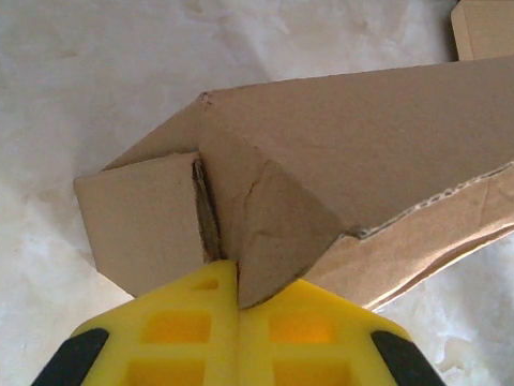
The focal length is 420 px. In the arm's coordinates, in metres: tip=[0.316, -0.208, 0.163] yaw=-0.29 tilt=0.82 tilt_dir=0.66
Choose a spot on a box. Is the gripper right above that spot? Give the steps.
Box: at (357, 182)
Going straight down, the gripper lands at: (154, 261)
Error right in the picture: about 0.005 m
Error up in the picture: about 0.021 m
Picture right, in the arm's axes = (cos(yaw), sin(yaw)) = (cos(-0.29), sin(-0.29)) = (0.958, -0.286)
Picture up, in the arm's axes = (-sin(yaw), cos(yaw)) = (0.286, 0.958)
Move = error right * picture right + error up * picture up = 0.005 * (0.958, -0.286) + 0.021 * (0.286, 0.958) = (0.011, 0.019) m
Goal = tip + move = (0.316, -0.208) + (0.011, 0.019) = (0.327, -0.189) m
Length of the move = sqrt(0.011^2 + 0.019^2) = 0.022 m
Lined up (within 0.02 m)? 0.022 >= 0.02, so no
